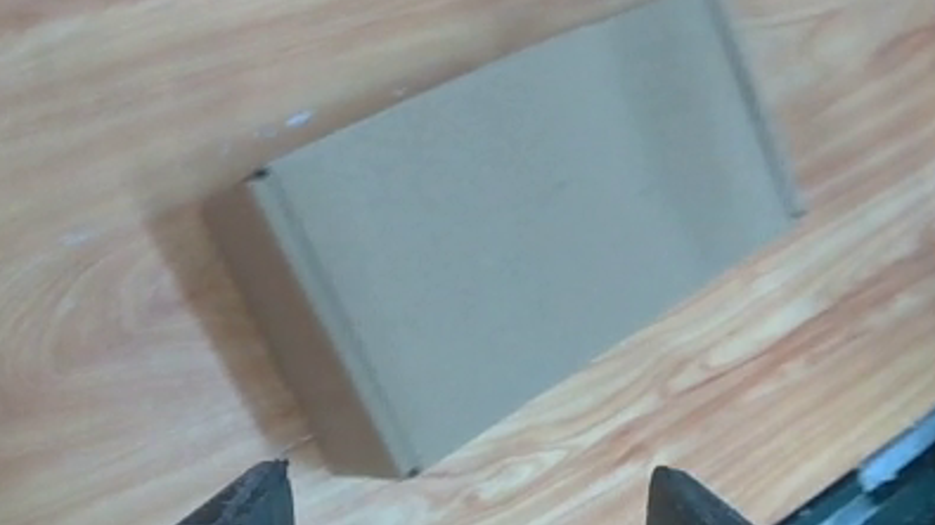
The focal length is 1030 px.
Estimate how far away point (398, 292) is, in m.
0.28
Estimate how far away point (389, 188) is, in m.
0.28
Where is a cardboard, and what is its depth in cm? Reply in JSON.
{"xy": [462, 242], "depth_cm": 29.2}
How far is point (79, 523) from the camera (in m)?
0.28
